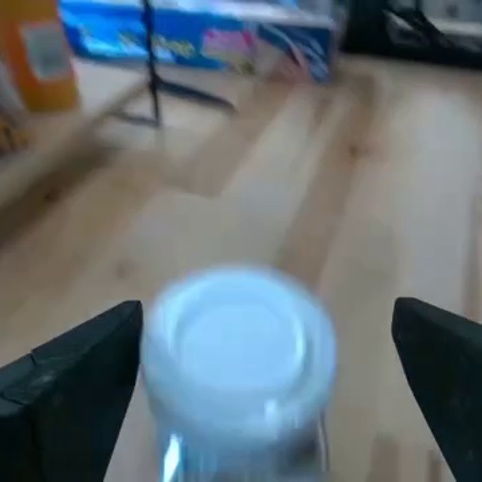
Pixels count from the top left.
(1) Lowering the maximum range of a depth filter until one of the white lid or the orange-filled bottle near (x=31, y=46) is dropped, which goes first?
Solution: The orange-filled bottle.
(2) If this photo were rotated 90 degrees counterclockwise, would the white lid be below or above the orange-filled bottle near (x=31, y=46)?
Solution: Above.
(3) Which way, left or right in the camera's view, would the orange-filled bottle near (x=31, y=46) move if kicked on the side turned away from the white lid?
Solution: Right.
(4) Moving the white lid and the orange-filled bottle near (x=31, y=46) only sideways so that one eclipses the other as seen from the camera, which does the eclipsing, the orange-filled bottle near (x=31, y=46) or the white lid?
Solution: The white lid.
